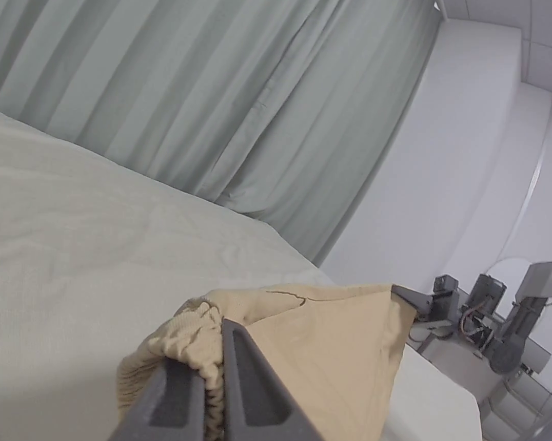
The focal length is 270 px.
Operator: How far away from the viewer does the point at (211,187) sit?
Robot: About 131.6 cm
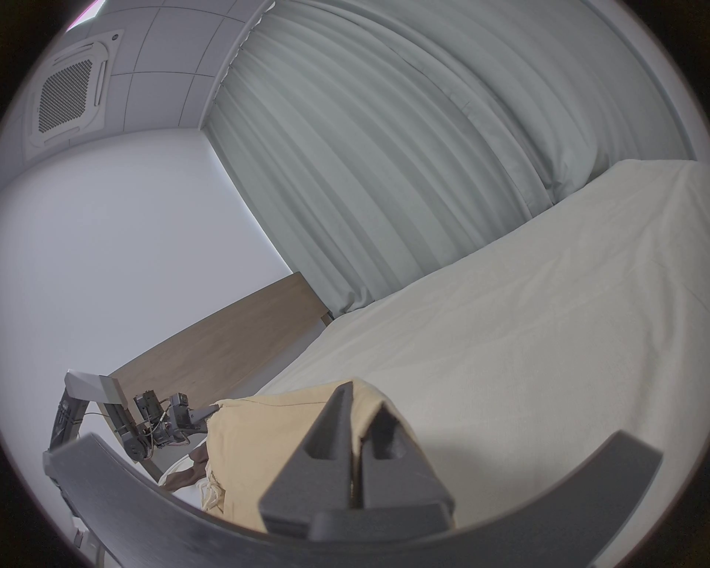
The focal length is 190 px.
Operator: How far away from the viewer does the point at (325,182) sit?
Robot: About 106.8 cm
